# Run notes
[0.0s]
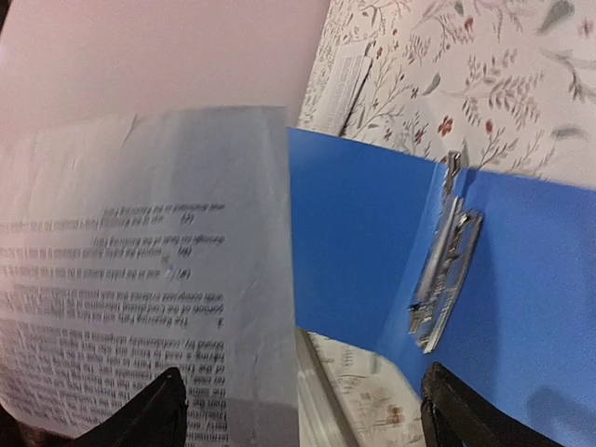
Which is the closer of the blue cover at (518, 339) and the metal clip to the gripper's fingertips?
the blue cover
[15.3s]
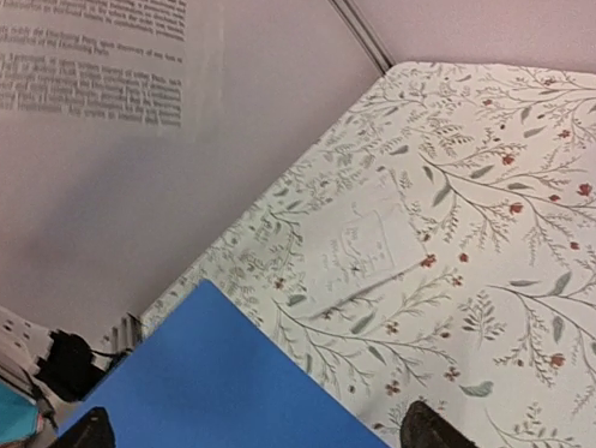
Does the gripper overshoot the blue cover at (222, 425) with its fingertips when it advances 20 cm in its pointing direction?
yes
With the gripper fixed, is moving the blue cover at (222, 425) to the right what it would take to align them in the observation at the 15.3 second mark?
yes
